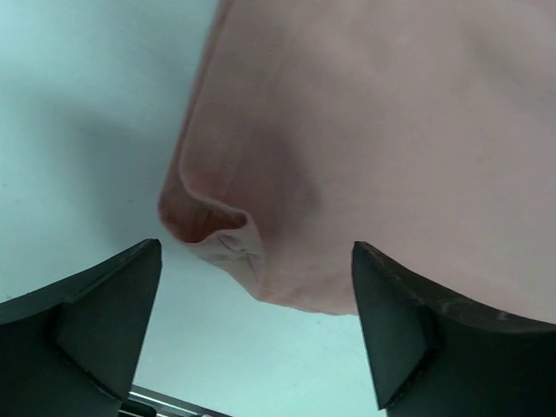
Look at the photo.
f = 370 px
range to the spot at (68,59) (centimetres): 14.0
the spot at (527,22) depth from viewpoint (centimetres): 13.8
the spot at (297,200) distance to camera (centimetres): 18.1
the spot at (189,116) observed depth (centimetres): 15.5
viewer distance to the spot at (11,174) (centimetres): 16.7
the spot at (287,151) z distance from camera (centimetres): 16.6
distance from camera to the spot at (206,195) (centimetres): 17.7
